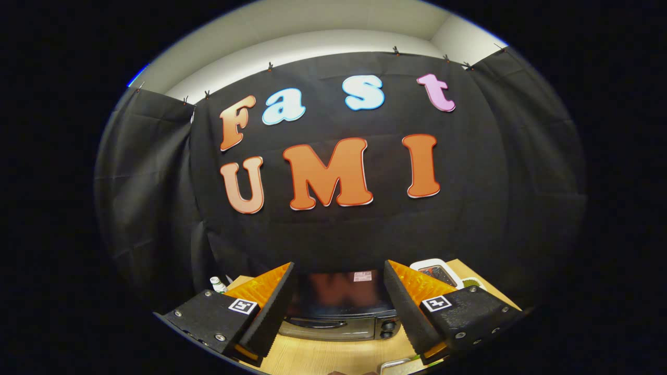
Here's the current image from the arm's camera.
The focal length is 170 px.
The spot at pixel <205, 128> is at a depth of 682mm.
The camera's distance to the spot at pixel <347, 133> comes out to 628mm.
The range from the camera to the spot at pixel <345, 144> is 631mm.
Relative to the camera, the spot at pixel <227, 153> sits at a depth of 695mm.
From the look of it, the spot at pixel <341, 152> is 637mm from the camera.
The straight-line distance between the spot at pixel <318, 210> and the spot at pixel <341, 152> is 275mm.
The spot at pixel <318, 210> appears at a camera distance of 674mm.
